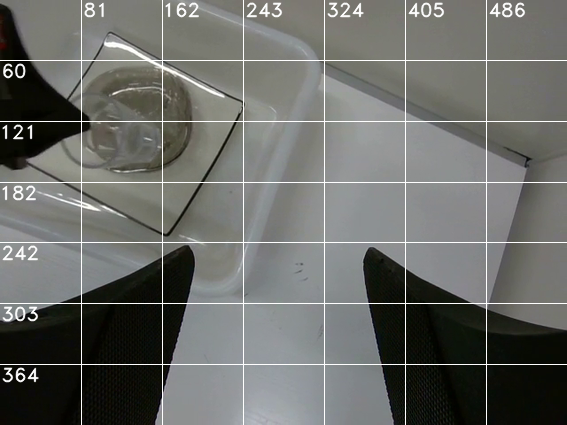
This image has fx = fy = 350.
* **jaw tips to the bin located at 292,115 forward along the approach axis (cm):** 25.4
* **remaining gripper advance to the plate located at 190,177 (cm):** 26.0
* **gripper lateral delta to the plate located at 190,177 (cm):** 13.4 left
